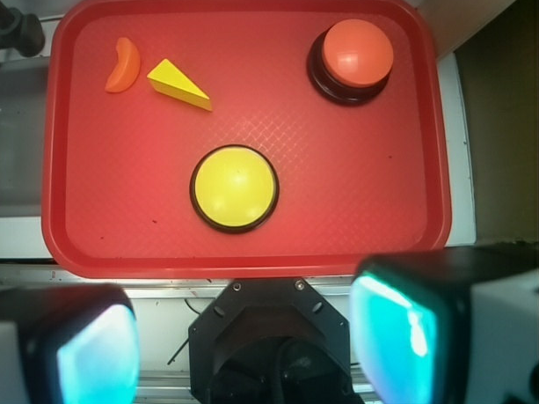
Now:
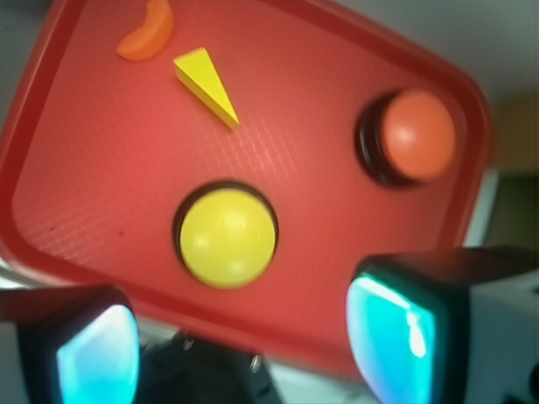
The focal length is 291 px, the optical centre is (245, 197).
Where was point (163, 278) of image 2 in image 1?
[200, 245]
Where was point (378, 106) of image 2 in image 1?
[317, 47]
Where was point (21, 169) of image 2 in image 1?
[66, 201]
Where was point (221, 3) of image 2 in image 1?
[167, 25]
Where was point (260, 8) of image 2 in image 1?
[197, 16]
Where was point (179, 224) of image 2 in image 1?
[194, 195]
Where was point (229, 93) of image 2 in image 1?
[198, 86]
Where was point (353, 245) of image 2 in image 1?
[346, 163]
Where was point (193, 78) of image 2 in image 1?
[165, 81]
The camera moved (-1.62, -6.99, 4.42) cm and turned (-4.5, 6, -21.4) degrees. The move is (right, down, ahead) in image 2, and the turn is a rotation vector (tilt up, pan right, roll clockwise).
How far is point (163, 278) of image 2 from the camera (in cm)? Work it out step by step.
In image 1: (200, 245)
Lens distortion: small
Corrected for the turn = (200, 245) rotated by (4.5, -6, 21.4) degrees = (159, 197)
Parallax in y = 197 − 278 = -81 px
Pixels from centre = 197 − 197 = 0 px
Depth = (focal length × move down − pixels from centre × move ahead) ÷ parallax = (291 × (-6.99) − 0 × 4.42) ÷ (-81) = (-2034.09 − 0) ÷ (-81) = -2034.09 ÷ (-81) = 25.1 cm
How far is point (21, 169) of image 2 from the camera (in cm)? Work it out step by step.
In image 1: (66, 201)
Lens distortion: too large to triangulate
Depth ≈ 23.1 cm
